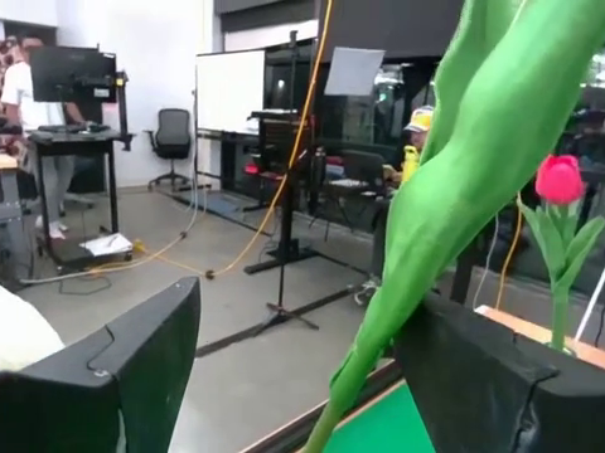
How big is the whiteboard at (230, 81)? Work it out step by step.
True size ≈ 81.7 cm
Endpoints: (230, 53), (230, 131)
Size in the image = 131 - 53 = 78 px
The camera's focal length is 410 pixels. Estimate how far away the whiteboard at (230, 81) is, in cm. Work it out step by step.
Depth = focal length * true size / size in the image = 410 * 81.7 / 78 = 429.4 cm
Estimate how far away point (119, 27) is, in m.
4.659
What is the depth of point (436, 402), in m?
0.080
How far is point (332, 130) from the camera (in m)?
4.031
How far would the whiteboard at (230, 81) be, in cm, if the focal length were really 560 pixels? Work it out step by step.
Depth = focal length * true size / size in the image = 560 * 81.7 / 78 = 586.6 cm
